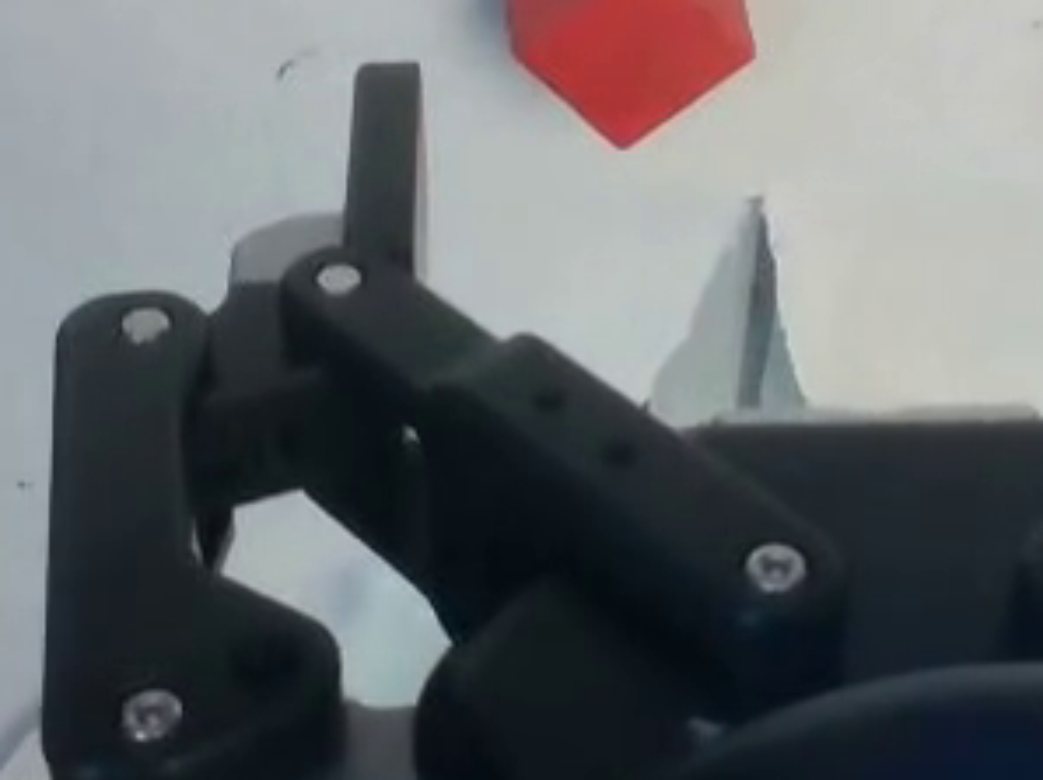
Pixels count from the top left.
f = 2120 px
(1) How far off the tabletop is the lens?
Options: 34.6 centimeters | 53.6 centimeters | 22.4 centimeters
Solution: 53.6 centimeters
